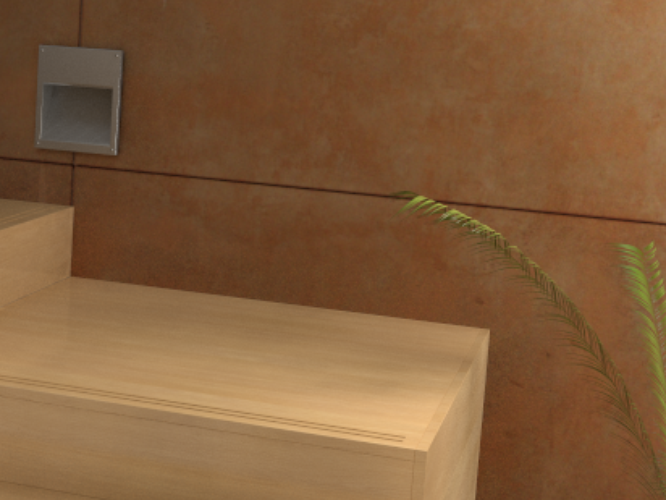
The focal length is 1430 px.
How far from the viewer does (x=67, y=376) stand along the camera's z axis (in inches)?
106

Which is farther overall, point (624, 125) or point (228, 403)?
point (624, 125)

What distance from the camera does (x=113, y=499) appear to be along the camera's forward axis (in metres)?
2.57

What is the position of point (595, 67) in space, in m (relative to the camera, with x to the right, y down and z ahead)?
(0.58, -0.41, 3.27)

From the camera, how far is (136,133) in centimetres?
351

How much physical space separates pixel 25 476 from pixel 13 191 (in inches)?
46.3

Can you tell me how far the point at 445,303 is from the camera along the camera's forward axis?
342cm

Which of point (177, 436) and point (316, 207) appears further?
point (316, 207)

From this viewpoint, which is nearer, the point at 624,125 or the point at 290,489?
the point at 290,489

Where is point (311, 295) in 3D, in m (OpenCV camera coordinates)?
(-0.05, 0.11, 3.48)

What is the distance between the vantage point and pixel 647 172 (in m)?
3.28

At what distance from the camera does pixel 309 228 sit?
11.3 feet

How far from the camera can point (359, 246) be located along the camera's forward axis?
3.44 m

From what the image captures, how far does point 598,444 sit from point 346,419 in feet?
3.32

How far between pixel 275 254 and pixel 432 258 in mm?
376

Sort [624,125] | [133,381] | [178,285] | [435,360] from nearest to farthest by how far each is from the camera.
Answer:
[133,381] < [435,360] < [624,125] < [178,285]

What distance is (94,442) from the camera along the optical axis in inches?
101

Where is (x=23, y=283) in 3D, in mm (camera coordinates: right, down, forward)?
(-724, 82, 3316)

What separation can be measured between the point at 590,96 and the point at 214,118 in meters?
0.88

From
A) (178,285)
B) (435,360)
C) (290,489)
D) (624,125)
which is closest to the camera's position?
(290,489)

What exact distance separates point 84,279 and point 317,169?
2.18 ft

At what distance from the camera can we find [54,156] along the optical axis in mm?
3569

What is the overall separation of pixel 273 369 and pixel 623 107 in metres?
1.02
